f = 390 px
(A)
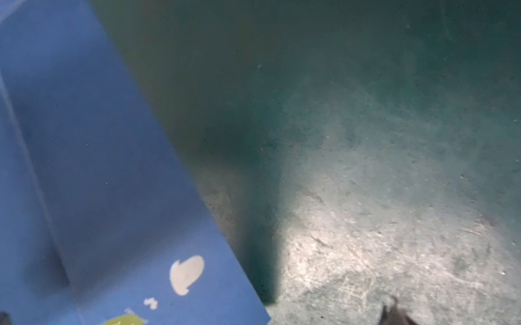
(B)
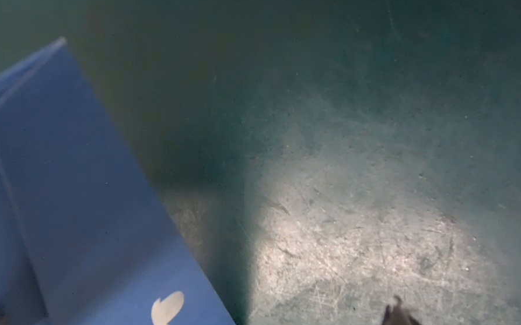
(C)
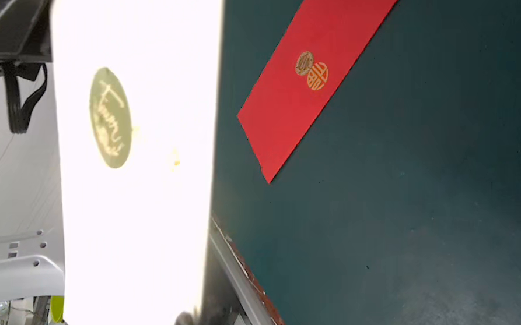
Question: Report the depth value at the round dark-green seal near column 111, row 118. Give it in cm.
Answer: Close to 12.5 cm.

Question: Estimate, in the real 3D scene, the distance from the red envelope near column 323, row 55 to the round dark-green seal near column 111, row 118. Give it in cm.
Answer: Close to 28.7 cm.

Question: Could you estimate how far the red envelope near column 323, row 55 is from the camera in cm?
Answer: Around 37.9 cm.

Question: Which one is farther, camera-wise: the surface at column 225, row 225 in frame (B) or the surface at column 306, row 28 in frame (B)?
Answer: That's the surface at column 225, row 225 in frame (B).

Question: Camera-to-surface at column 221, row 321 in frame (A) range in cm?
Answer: The surface at column 221, row 321 in frame (A) sits about 19.3 cm away.

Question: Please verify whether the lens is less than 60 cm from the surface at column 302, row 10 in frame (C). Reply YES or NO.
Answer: YES

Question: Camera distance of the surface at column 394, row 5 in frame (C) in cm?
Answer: It's 32.6 cm away.

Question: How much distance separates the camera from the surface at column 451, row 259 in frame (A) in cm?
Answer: It's about 22.0 cm away.

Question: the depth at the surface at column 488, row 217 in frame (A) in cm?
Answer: 21.1 cm.

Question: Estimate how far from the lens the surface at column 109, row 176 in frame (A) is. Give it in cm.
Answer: 9.6 cm.

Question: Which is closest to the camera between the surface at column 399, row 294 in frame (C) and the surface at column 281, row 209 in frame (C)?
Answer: The surface at column 399, row 294 in frame (C) is the nearer one.

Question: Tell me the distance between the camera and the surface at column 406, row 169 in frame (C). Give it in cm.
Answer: Its depth is about 29.9 cm.

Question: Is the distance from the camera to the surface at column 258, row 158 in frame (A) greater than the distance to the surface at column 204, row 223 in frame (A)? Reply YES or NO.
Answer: YES

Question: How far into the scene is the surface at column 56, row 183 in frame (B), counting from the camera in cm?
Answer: It's about 8.7 cm away.

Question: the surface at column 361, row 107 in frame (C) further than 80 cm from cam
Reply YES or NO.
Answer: NO

